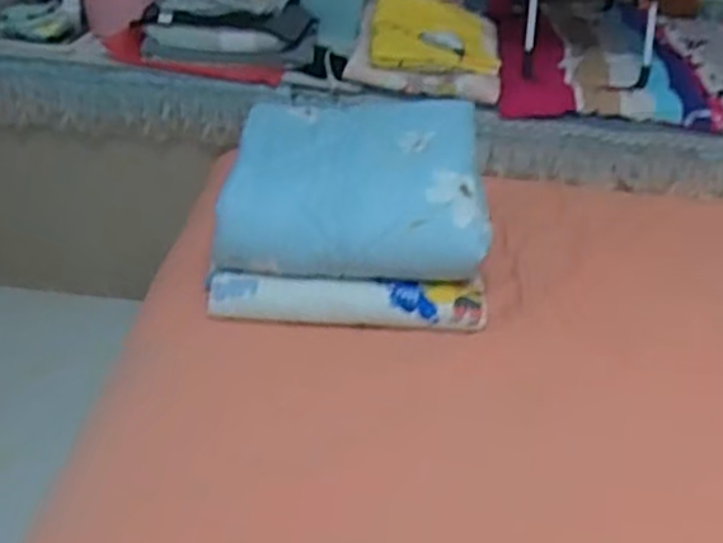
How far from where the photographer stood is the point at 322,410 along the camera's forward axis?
4.625ft

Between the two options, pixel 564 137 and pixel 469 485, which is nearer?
pixel 469 485

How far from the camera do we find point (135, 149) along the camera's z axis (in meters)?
2.05

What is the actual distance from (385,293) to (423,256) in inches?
3.60

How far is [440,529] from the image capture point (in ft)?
4.86

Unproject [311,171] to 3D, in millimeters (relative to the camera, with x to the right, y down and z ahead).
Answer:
(-86, -174, 1467)

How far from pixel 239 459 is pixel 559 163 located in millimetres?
1114

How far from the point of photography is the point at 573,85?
201.0 centimetres

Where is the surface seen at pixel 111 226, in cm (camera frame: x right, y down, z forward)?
(-63.3, -11.2, 215.5)

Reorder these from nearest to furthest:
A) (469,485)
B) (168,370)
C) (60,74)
(168,370), (469,485), (60,74)

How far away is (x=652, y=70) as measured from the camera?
6.747ft

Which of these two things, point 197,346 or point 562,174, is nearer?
point 197,346

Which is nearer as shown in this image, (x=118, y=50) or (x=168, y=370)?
(x=168, y=370)

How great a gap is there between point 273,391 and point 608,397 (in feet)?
2.13

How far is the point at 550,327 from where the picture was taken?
5.201 feet

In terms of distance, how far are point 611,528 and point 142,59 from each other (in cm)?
140.5

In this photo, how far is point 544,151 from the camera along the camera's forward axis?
2008 mm

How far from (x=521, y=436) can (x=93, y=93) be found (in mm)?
1221

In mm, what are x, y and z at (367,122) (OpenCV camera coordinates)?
(12, -280, 1591)

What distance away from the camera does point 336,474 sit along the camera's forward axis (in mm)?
1411

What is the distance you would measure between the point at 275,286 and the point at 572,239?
70.4 cm

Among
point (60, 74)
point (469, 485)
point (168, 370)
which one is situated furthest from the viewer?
point (60, 74)

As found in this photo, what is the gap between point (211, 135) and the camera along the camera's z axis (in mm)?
1992
